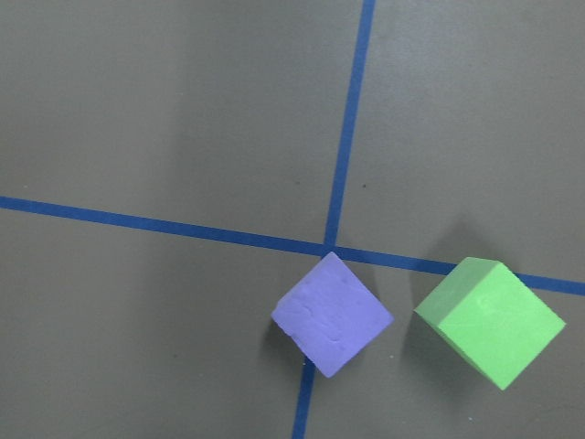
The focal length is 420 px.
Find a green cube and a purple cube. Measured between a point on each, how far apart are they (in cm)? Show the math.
Green cube: at (482, 308), depth ≈ 27.7 cm
Purple cube: at (330, 313), depth ≈ 28.5 cm
Difference across the image ≈ 9.9 cm
Depth difference = 28.5 − 27.7 = 0.8 cm
Total distance = √(difference across the image² + depth difference²) = √(9.9² + 0.8²) = 9.9 cm
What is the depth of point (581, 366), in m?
0.330
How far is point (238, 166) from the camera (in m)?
0.348
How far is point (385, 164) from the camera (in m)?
0.344
